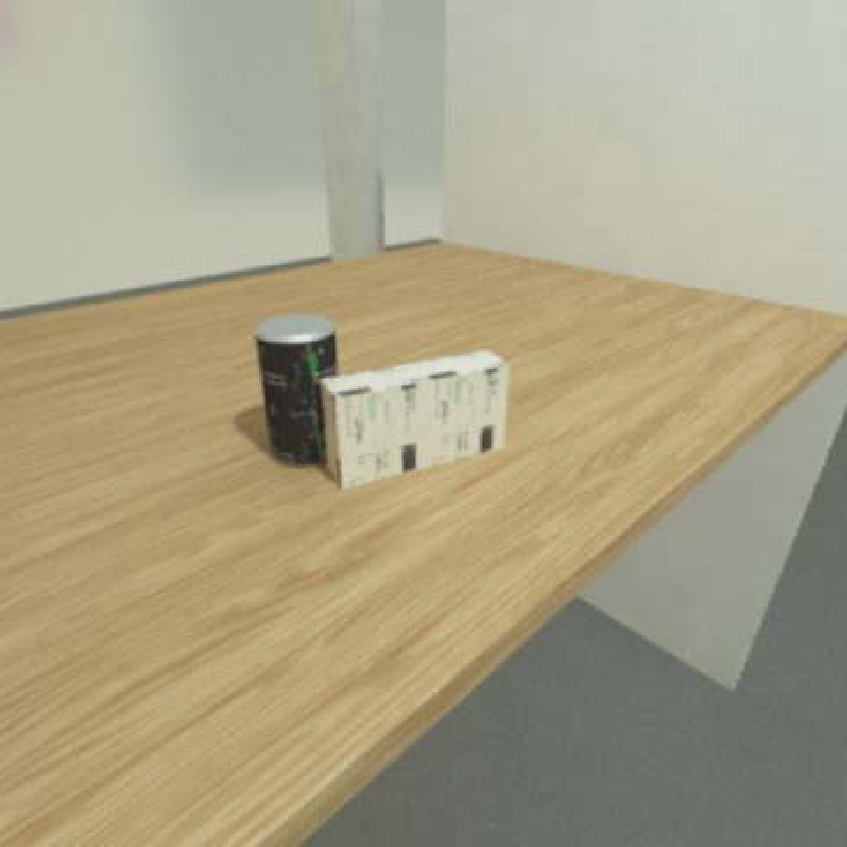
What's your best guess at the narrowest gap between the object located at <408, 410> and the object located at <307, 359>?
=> 0.005 metres
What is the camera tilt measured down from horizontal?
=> 28 degrees
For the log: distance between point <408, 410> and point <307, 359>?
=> 0.091 metres
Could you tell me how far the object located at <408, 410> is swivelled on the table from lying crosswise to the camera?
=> 26 degrees
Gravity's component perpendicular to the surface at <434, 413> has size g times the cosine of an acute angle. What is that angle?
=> 90 degrees
